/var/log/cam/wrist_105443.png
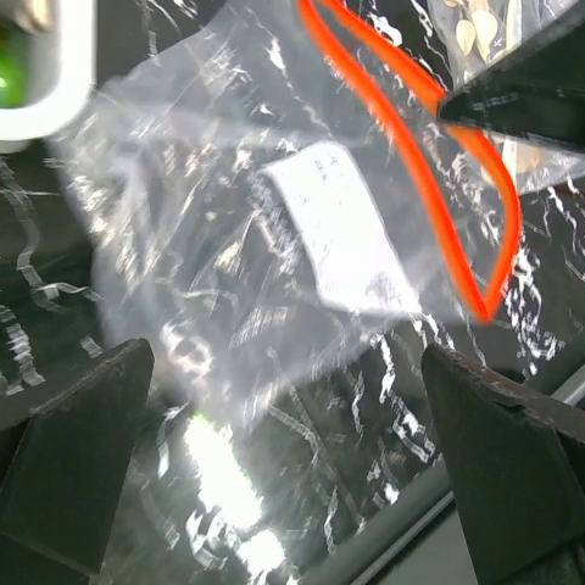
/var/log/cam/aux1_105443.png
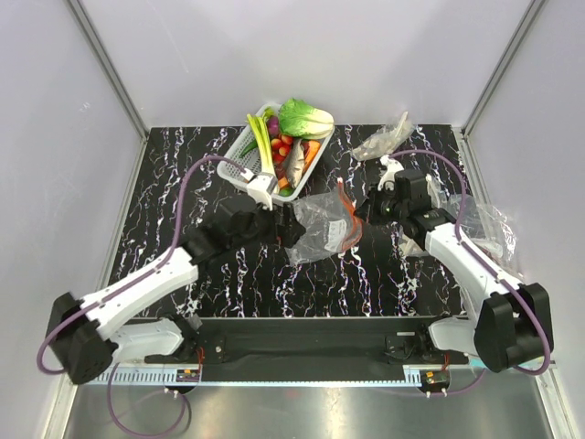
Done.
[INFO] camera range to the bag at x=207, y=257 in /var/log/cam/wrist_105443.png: 34 cm.
